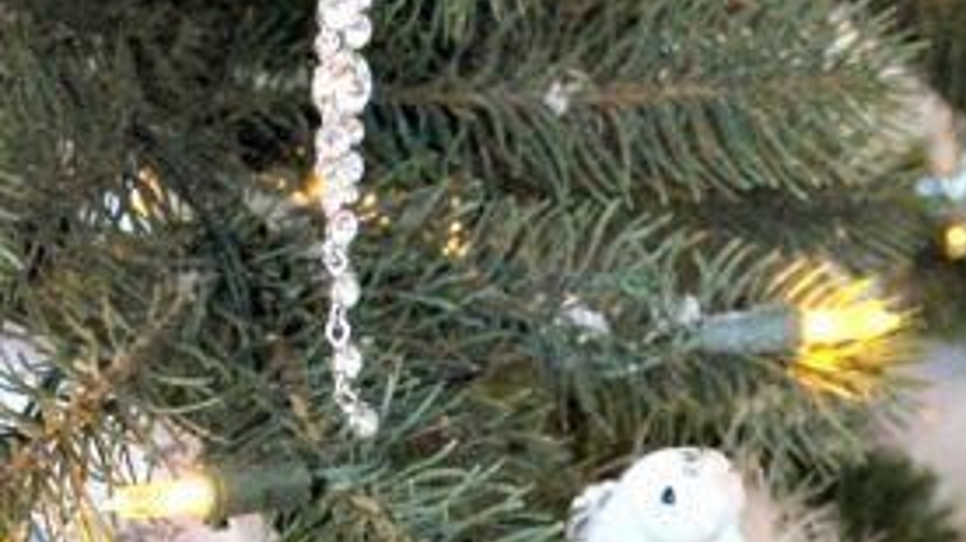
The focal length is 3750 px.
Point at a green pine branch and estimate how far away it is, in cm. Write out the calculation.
Pixel: (666, 96)
Edge pixels: (386, 124), (904, 75)
Span in the image = √((904 − 386)² + (124 − 75)²) = 520 px
Physical span ≈ 10.9 cm
Depth = focal length × physical span ÷ span in the image = 3750 × 10.9 ÷ 520 = 78.6 cm
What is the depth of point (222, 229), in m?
0.755
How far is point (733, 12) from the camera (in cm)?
79.7
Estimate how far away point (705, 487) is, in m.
0.747
